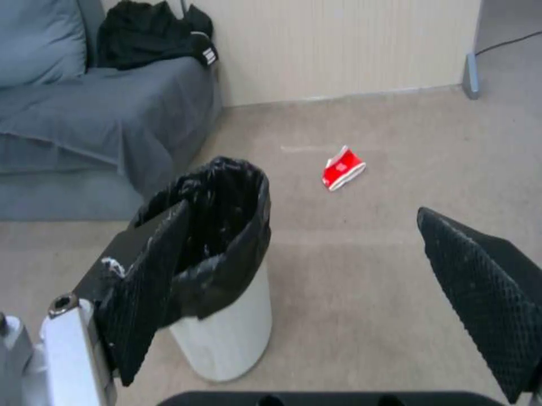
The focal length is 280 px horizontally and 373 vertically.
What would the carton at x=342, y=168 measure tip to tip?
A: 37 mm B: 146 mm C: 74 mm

B

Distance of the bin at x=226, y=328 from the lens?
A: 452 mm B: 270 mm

A

